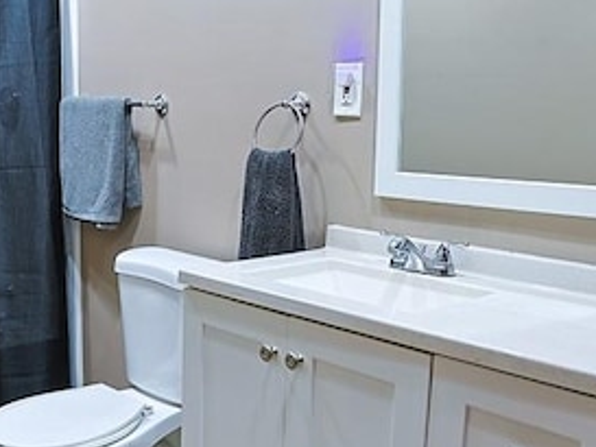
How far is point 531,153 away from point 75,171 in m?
1.50

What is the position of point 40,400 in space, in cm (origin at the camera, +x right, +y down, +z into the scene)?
(-69, 47, 197)

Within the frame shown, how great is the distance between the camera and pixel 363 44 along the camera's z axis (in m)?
1.79

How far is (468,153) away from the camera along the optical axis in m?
1.66

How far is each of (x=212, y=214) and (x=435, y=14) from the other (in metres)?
0.87

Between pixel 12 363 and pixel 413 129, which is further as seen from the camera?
pixel 12 363

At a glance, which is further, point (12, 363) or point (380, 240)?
point (12, 363)

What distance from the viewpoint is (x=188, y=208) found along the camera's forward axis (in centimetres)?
228

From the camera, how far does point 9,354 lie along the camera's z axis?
8.55 ft

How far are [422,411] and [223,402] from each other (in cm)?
49

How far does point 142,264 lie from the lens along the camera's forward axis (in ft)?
6.93

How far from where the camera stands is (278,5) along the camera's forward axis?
1.95 m

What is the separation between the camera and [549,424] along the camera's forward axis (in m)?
1.08

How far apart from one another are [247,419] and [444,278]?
20.3 inches

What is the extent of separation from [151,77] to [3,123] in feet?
1.94

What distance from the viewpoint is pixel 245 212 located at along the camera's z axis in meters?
1.93

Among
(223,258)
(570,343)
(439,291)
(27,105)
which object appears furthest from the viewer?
(27,105)

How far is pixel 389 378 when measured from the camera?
1256 millimetres

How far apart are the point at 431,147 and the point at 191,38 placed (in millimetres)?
856

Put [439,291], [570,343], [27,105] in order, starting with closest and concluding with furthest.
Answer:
[570,343] < [439,291] < [27,105]

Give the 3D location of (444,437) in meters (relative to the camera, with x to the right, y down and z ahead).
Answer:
(0.23, 0.34, 1.20)

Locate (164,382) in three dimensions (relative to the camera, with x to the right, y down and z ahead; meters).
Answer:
(-0.37, 0.44, 2.08)

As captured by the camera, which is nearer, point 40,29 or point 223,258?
point 223,258
